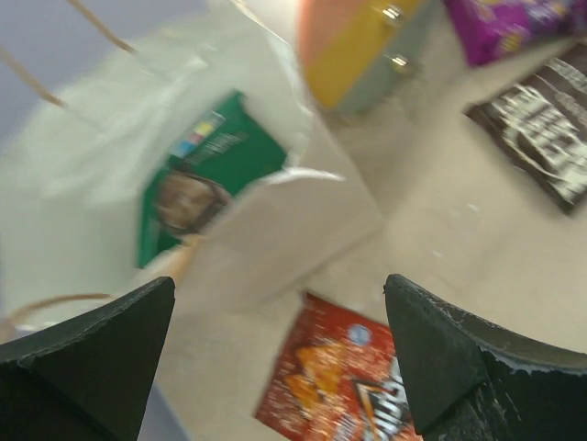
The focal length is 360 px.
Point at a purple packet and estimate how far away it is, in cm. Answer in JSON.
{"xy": [493, 28], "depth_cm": 41.8}
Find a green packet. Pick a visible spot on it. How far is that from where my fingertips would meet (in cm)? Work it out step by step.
Where the fingertips would meet: at (278, 283), depth ≈ 14.8 cm
Green packet: at (227, 151), depth ≈ 35.5 cm
Ahead = object depth − fingertip depth = 35.5 − 14.8 = 20.7 cm
Right of the fingertips ≈ -6.3 cm
Down from the fingertips ≈ -9.7 cm
Straight-line distance = √(ahead² + right² + down²) = √(20.7² + (-6.3)² + (-9.7)²) = 23.7 cm
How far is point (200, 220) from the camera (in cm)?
39.7
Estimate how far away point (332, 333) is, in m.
0.436
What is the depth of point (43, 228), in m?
0.307
